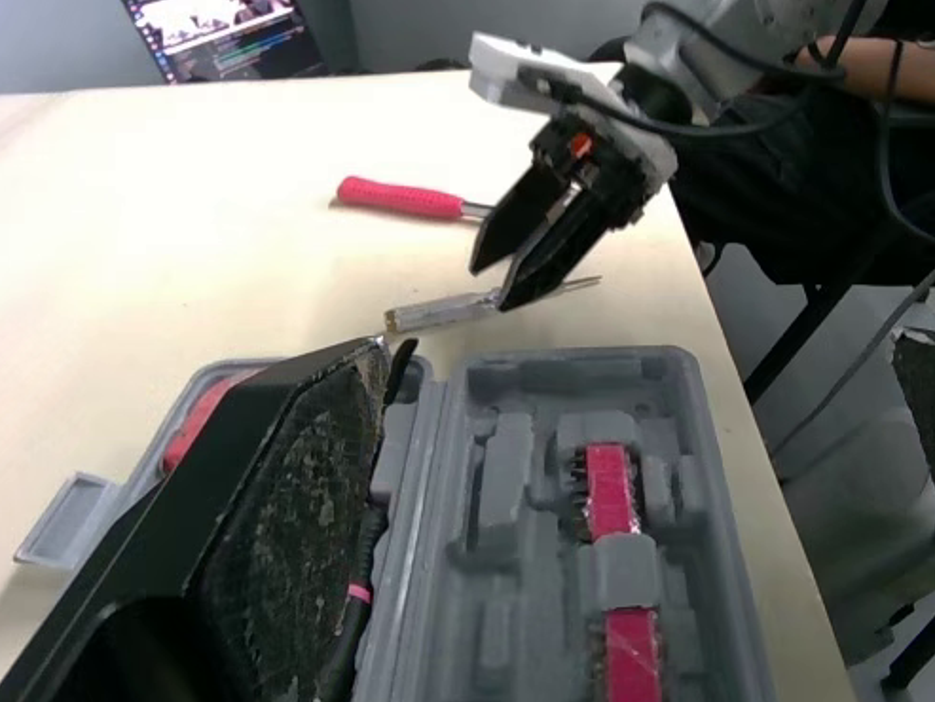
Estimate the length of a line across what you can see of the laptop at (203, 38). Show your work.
Actual span ≈ 19.1 cm
Edges: (150, 52), (301, 14)
Span in the image = √((301 − 150)² + (52 − 14)²) = 156 px
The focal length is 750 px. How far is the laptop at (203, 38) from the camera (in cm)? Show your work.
Depth = focal length × actual span / span in the image = 750 × 19.1 / 156 = 91.8 cm
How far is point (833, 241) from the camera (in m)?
0.870
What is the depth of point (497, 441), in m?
0.317
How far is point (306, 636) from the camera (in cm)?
7.3
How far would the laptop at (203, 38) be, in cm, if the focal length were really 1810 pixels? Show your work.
Depth = focal length × actual span / span in the image = 1810 × 19.1 / 156 = 221.6 cm
